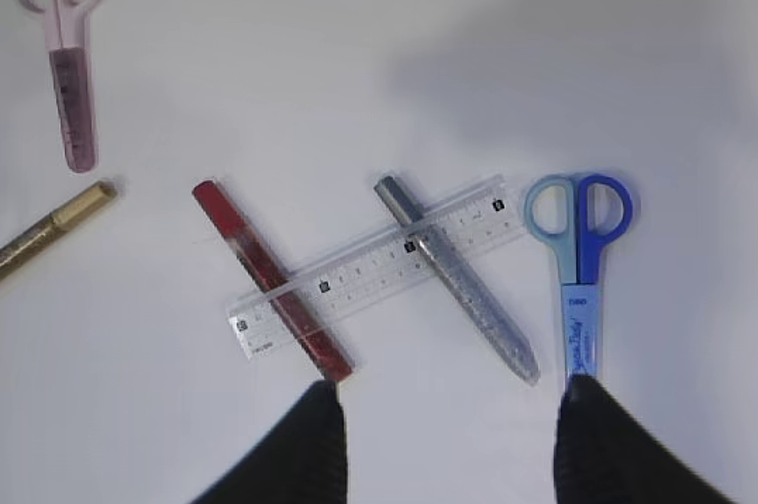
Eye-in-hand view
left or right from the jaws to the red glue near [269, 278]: Left
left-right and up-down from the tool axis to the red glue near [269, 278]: Left by 9.1 cm and down by 9.2 cm
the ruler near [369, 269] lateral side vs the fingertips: Left
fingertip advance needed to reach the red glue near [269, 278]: 23.3 cm
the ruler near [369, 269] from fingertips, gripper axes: Left by 3.6 cm, down by 8.2 cm and forward by 22.2 cm
